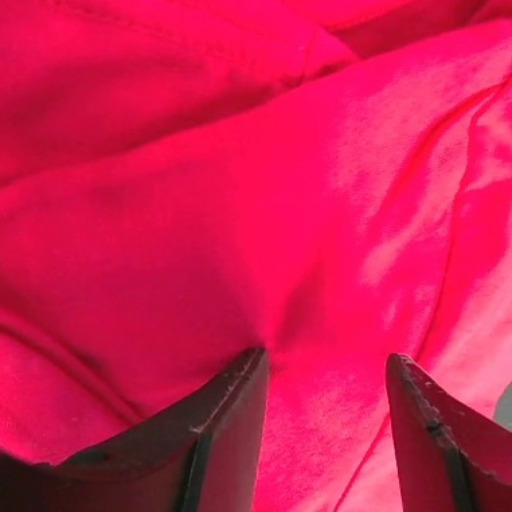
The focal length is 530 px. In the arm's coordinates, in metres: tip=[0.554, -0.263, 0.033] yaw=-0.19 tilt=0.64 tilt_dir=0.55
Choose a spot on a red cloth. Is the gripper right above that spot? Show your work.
Red cloth: pixel (171, 168)
Going straight down, the gripper lands at: (324, 360)
Offset right in the picture ≈ -0.034 m
Offset up in the picture ≈ 0.056 m
Picture right, in the arm's axes = (cos(yaw), sin(yaw)) = (cos(-0.19), sin(-0.19)) = (0.982, -0.189)
Picture up, in the arm's axes = (-sin(yaw), cos(yaw)) = (0.189, 0.982)
Move = offset right × picture right + offset up × picture up = -0.034 × (0.982, -0.189) + 0.056 × (0.189, 0.982) = (-0.023, 0.061) m
Goal = tip + move = (0.554, -0.263) + (-0.023, 0.061) = (0.531, -0.202) m
Length of the move = √((-0.023)² + 0.061²) = 0.065 m
Lined up (within 0.02 m)? 0.065 ≥ 0.02, so no
